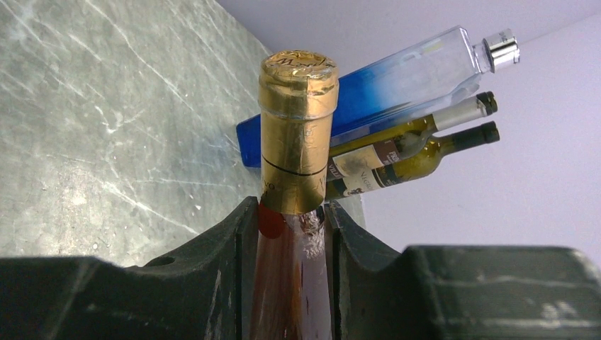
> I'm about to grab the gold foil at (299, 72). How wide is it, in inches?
1.0 inches
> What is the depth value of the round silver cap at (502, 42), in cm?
27.2 centimetres
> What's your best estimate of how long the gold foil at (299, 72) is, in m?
0.065 metres
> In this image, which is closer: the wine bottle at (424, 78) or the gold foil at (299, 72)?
The gold foil
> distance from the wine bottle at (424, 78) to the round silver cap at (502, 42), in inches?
2.8 inches
